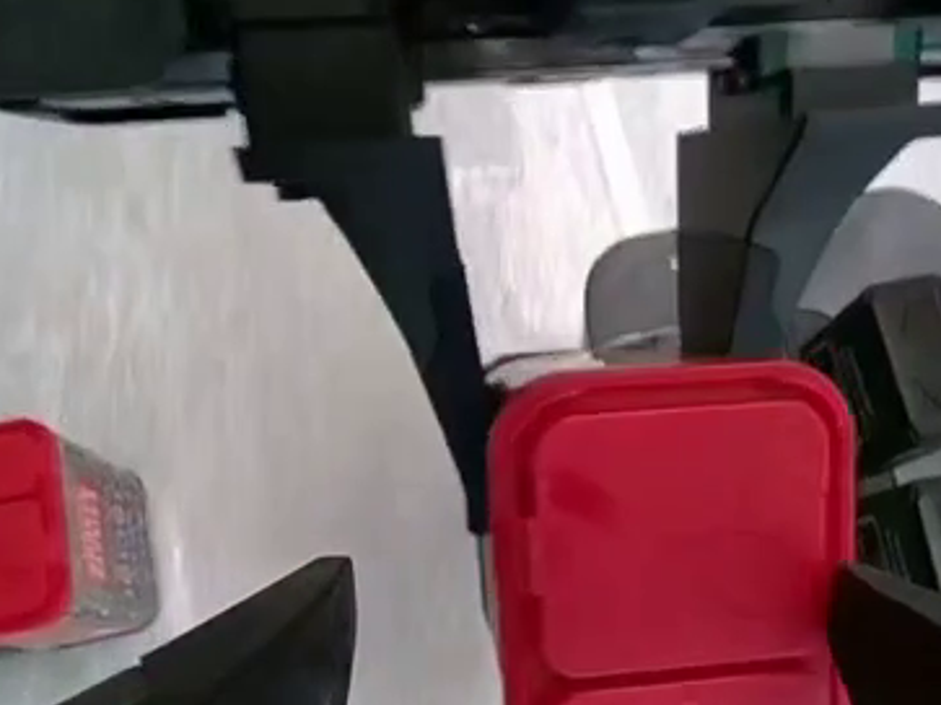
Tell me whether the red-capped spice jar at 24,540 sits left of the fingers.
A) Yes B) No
A
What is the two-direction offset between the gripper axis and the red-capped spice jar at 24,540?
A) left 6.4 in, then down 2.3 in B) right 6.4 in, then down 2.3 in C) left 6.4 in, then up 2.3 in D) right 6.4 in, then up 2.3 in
A
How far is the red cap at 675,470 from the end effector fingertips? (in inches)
0.8 in.
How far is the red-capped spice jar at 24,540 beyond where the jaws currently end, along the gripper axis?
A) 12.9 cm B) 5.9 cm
A
